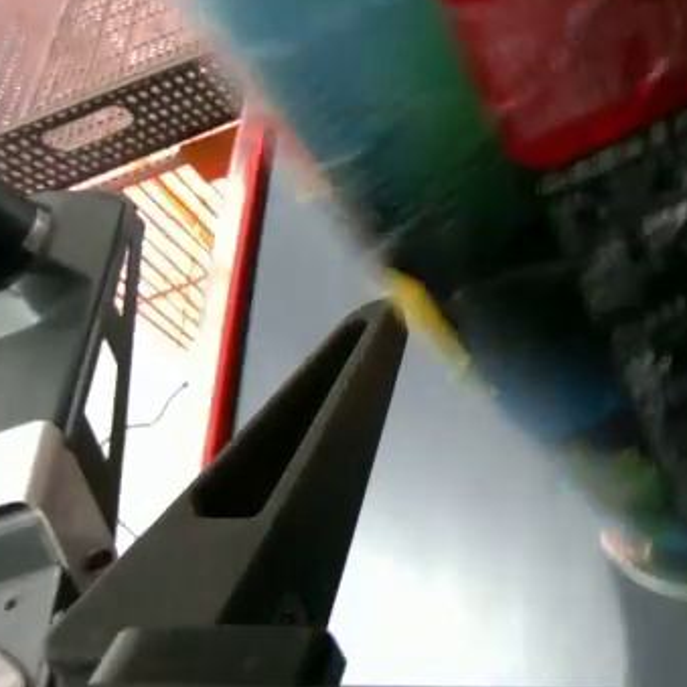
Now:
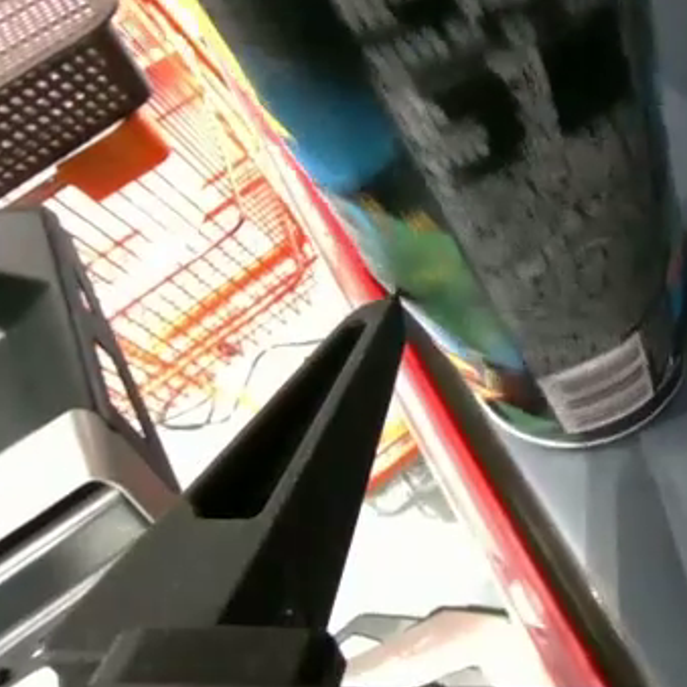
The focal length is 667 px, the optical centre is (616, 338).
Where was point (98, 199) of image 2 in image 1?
[208, 179]
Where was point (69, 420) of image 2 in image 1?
[36, 430]
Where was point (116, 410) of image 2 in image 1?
[84, 426]
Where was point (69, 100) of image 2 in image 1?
[199, 96]
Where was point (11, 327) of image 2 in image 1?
[43, 314]
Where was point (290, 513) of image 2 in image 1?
on the gripper
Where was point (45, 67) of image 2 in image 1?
[183, 67]
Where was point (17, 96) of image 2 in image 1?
[156, 85]
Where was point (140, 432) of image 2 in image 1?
[101, 449]
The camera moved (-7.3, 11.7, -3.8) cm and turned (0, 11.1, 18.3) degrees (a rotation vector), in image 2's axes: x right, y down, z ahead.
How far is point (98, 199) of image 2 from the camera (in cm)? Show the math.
Match in image 1: (208, 179)
Lens distortion: small
Without the rotation = (208, 179) rotated by (0, -11.1, -18.3) degrees = (-31, 334)
Disparity in y = 334 - 199 = 135 px
Pixels from centre = 334 - 338 = -4 px
Depth = (focal length * move down - pixels from centre * move ahead) / disparity = (667 * 11.7 - (-4) * (-3.8)) / 135 = (7803.9 - 15.2) / 135 = 7788.7 / 135 = 57.7 cm
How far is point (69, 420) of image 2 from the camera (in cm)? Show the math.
Match in image 1: (36, 430)
Lens distortion: small
Without the rotation = (36, 430) rotated by (0, -11.1, -18.3) degrees = (-160, 690)
Disparity in y = 690 - 420 = 270 px
Pixels from centre = 690 - 338 = 352 px
Depth = (focal length * move down - pixels from centre * move ahead) / disparity = (667 * 11.7 - 352 * (-3.8)) / 270 = (7803.9 - (-1337.6)) / 270 = 9141.5 / 270 = 33.9 cm
